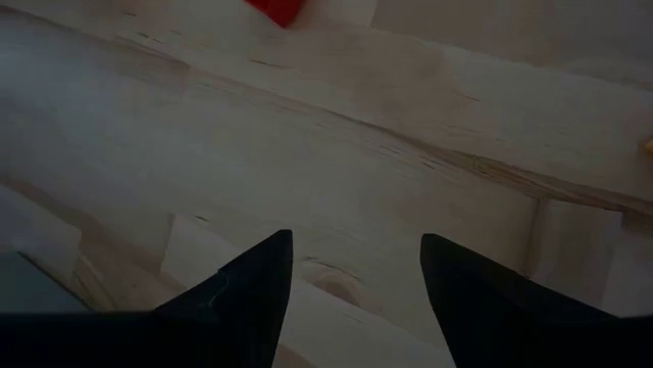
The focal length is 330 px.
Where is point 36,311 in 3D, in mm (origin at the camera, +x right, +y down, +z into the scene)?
(-194, 83, 218)

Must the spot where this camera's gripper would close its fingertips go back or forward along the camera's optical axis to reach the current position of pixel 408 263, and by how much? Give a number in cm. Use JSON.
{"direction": "forward", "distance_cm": 5.6}

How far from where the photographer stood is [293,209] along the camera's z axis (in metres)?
0.186

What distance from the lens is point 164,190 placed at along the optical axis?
218 millimetres

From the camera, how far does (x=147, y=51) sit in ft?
0.723

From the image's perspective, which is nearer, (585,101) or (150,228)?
(585,101)

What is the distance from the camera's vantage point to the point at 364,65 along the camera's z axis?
17.1 cm

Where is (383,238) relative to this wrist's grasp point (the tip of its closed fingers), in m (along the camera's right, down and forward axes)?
(0.017, 0.009, 0.060)

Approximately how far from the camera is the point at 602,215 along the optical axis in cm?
12.7

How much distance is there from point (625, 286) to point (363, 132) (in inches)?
5.11

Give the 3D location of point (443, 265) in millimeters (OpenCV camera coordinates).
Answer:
(31, 21, 89)

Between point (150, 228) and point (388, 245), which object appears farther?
point (150, 228)

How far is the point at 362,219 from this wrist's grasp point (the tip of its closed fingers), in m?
0.064

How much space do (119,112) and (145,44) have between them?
50 mm

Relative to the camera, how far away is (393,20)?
0.166m

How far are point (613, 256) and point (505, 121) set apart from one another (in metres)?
0.071

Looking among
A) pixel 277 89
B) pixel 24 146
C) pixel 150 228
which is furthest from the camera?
pixel 24 146

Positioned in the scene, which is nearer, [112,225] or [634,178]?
[634,178]

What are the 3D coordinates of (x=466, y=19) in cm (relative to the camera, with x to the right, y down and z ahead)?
(6.4, -7.7, 15.4)

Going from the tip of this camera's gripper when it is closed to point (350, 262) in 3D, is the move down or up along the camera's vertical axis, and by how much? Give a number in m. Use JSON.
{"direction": "down", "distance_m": 0.022}

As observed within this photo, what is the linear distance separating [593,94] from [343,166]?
114 millimetres

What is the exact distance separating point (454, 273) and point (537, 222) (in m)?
0.086

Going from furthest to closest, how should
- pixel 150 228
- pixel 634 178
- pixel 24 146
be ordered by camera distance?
pixel 24 146 > pixel 150 228 > pixel 634 178

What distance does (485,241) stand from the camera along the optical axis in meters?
0.153

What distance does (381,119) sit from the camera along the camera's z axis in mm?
169

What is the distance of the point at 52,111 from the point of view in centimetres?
25.4

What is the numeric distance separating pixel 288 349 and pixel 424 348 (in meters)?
0.076
